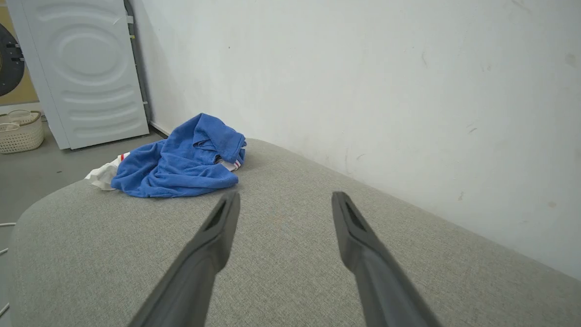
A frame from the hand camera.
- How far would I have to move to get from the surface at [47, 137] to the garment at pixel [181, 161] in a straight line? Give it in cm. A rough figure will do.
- The distance is about 179 cm.
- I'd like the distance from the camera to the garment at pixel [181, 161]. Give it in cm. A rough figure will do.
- It's roughly 41 cm from the lens.
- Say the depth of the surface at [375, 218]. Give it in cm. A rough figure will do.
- The surface at [375, 218] sits about 36 cm away.
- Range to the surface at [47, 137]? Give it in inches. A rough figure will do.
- The surface at [47, 137] sits about 59 in away.
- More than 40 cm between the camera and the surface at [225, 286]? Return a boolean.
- false
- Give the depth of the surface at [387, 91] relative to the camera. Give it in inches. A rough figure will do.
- 20 in.
